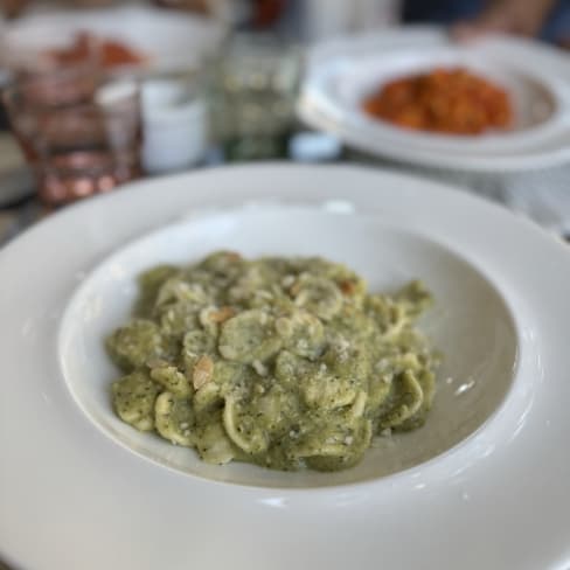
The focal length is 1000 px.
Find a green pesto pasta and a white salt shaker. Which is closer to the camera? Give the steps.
Green pesto pasta: pixel (272, 361), depth ≈ 47.4 cm
White salt shaker: pixel (172, 126), depth ≈ 64.9 cm
Compare the depths: 47.4 < 64.9
Closer: green pesto pasta
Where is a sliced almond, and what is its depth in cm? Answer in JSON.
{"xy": [202, 372], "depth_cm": 46.3}
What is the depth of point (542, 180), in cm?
65.7
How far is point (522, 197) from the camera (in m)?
0.64
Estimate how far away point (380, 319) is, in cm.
51.6
